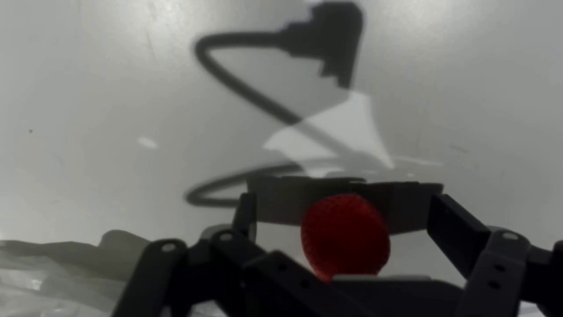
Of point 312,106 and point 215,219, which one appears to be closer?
point 312,106

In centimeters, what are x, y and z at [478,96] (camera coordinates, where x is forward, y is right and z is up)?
(15.4, 9.3, 3.0)

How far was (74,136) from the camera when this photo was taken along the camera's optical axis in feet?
0.549

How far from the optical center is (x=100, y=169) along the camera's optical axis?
0.571ft

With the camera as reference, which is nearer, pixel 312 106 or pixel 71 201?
pixel 312 106

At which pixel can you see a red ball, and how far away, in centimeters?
(345,235), 14.7 centimeters

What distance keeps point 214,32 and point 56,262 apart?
0.525 ft

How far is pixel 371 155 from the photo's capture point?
0.549ft

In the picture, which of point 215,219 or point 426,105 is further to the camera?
point 215,219

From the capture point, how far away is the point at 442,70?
150 millimetres

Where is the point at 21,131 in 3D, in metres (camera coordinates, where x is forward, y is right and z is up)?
(0.167, -0.135, 0.015)

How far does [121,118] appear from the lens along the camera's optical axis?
0.163 m

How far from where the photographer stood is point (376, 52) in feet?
0.484

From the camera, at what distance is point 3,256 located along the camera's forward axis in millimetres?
184

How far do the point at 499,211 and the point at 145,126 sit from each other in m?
0.196

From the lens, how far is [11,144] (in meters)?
0.170

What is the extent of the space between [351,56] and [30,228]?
0.673 feet

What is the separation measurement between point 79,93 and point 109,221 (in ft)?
0.243
